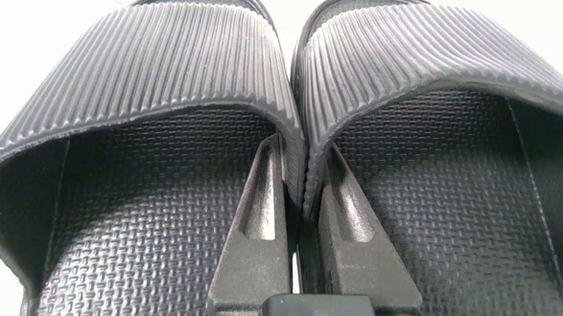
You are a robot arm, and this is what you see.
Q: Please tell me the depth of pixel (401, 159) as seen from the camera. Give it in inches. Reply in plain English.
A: It's about 5.6 inches away.
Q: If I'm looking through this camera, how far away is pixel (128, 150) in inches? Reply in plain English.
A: The depth is 5.4 inches.
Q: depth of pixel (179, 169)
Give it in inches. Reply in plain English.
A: Around 5.3 inches.
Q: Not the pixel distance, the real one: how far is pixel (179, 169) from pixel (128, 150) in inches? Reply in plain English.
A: Best guess: 1.0 inches.
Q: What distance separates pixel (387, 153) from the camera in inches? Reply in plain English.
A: About 5.5 inches.
